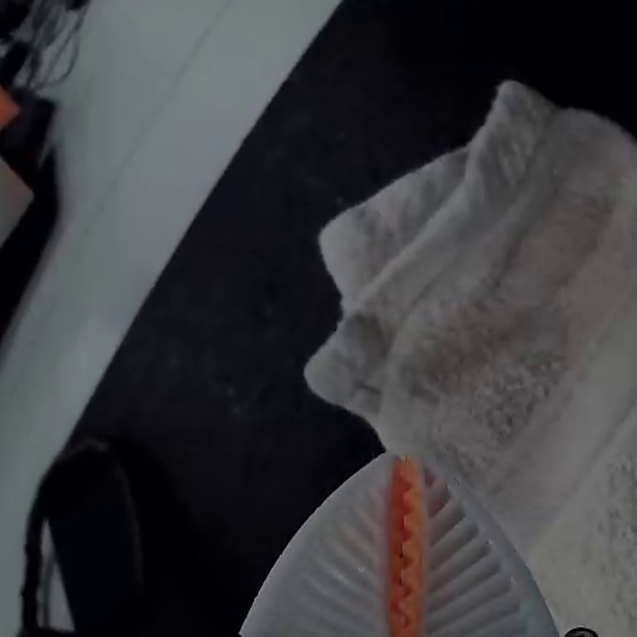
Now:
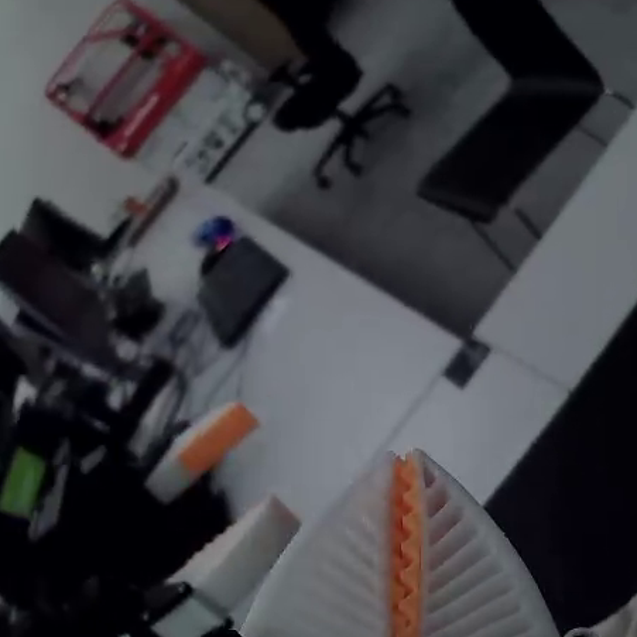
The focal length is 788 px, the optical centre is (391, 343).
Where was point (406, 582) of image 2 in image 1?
moved
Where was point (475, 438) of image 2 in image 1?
[296, 9]
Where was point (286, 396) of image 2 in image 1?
[118, 33]
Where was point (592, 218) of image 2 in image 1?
out of view
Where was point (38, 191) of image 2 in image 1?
out of view
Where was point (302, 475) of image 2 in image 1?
[122, 107]
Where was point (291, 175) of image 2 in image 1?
out of view
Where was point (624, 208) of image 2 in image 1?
out of view
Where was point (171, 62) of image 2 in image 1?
out of view
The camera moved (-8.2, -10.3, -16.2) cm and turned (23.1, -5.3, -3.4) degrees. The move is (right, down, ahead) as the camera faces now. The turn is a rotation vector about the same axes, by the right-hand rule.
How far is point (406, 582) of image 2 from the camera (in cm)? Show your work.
Same point in image 1: it moved, so can't triangulate
Depth by eye ≈ 10.9 cm
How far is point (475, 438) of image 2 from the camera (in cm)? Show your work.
Same point in image 1: (296, 9)
Lens distortion: too large to triangulate
Depth by eye ≈ 68.0 cm
